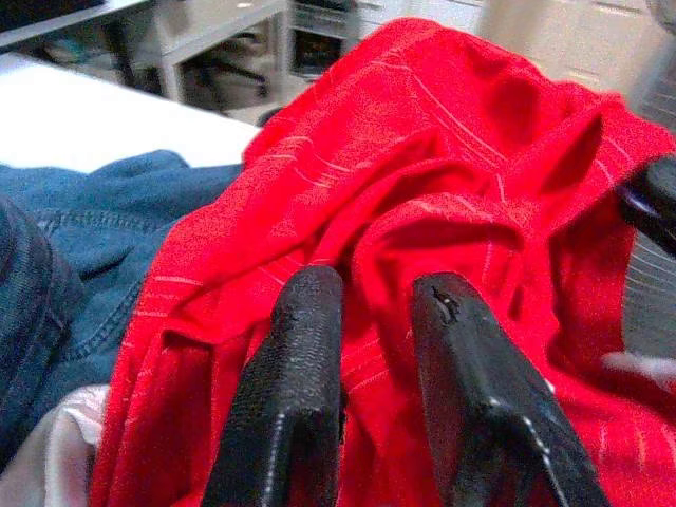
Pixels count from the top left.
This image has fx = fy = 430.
Operator: depth from camera for point (222, 37)
Options: 93.4 centimetres | 49.8 centimetres
Robot: 93.4 centimetres
Operator: depth from camera for point (139, 447)
Options: 4.9 centimetres | 15.4 centimetres | 10.5 centimetres | 7.2 centimetres
Robot: 10.5 centimetres
Operator: depth from camera for point (380, 281)
Options: 6.6 centimetres | 11.1 centimetres
Robot: 11.1 centimetres
Operator: depth from camera for point (456, 208)
Options: 6.1 centimetres | 11.4 centimetres | 21.2 centimetres
Robot: 11.4 centimetres
Operator: depth from camera for point (450, 350)
Options: 10.1 centimetres | 6.7 centimetres
Robot: 6.7 centimetres
Operator: depth from camera for point (226, 20)
Options: 9.1 centimetres | 42.6 centimetres | 19.7 centimetres | 92.5 centimetres
Robot: 92.5 centimetres
